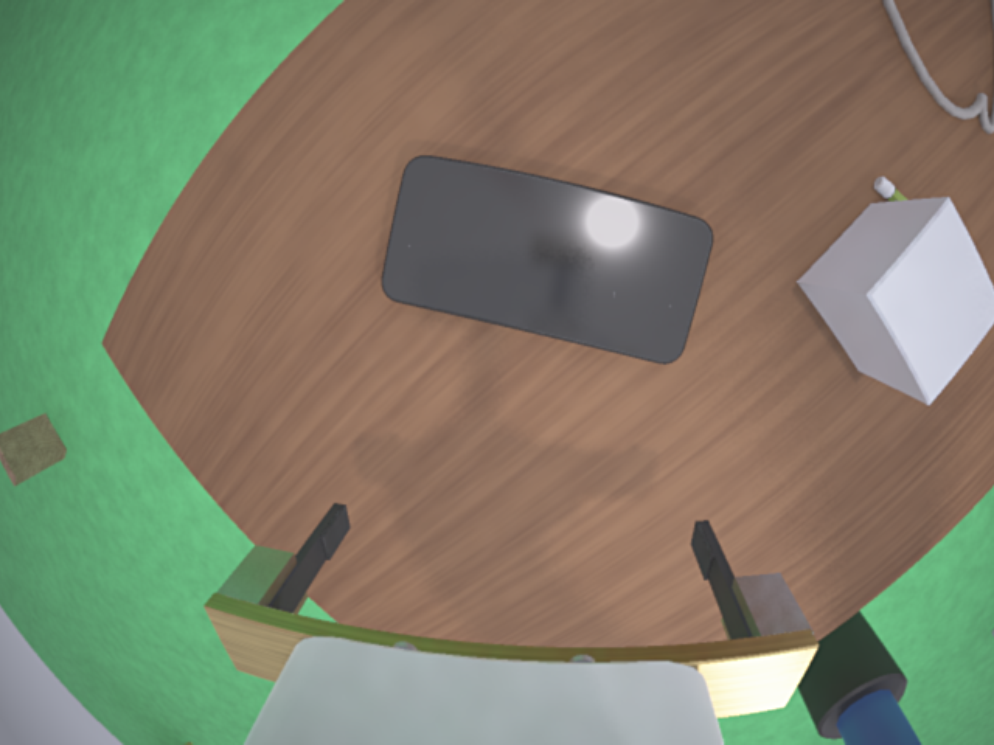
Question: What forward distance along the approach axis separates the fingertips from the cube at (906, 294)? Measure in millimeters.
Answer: About 33 mm, forward only.

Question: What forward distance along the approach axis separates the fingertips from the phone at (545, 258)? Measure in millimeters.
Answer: About 90 mm, forward only.

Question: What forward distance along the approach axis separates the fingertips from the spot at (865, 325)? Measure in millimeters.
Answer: About 51 mm, forward only.

